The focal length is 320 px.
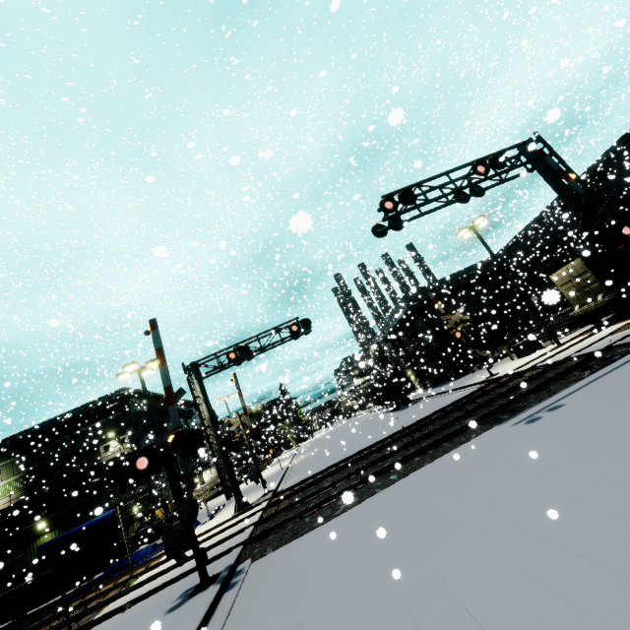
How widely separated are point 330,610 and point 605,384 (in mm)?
9498

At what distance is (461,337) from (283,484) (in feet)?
51.3

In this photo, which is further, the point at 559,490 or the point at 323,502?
the point at 323,502

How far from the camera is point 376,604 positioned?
14.6 ft

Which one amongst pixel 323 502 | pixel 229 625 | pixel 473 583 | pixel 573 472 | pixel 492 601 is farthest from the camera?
pixel 323 502

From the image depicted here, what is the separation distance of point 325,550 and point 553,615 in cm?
529

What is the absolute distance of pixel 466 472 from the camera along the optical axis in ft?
25.3

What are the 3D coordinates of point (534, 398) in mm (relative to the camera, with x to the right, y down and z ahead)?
(7741, 2940, 11133)

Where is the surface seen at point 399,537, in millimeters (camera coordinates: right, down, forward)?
(1627, 4310, 6090)

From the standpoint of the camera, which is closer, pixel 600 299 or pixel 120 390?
pixel 600 299

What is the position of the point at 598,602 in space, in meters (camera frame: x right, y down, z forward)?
(2.65, 2.69, 2.94)

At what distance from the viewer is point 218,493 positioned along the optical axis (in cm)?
3809

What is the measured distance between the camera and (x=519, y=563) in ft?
12.8

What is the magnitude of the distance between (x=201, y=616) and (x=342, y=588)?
3101mm

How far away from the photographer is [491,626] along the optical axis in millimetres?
3234

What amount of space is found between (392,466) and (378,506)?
2.57 meters

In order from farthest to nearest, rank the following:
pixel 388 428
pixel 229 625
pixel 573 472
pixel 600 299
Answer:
pixel 388 428 → pixel 600 299 → pixel 229 625 → pixel 573 472

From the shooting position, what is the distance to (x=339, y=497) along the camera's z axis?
10.3 metres

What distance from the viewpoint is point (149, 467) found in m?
8.59

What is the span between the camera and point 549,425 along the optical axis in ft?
26.3

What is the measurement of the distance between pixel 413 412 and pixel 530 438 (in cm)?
1848

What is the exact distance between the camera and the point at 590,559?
11.3 feet

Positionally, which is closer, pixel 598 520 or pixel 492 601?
pixel 492 601
